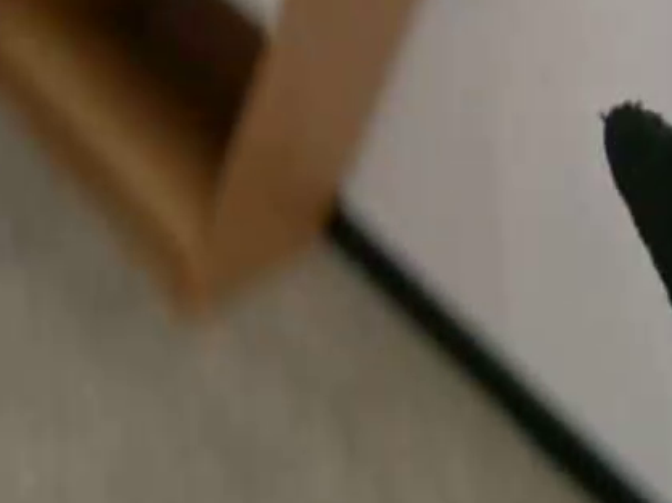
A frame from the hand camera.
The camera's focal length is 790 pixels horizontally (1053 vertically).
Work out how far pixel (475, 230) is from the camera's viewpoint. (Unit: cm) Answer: roughly 104 cm
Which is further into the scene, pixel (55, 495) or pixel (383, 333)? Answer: pixel (383, 333)
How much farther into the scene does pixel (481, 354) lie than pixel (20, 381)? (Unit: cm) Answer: roughly 37 cm
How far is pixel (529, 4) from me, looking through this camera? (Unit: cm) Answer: roughly 96 cm
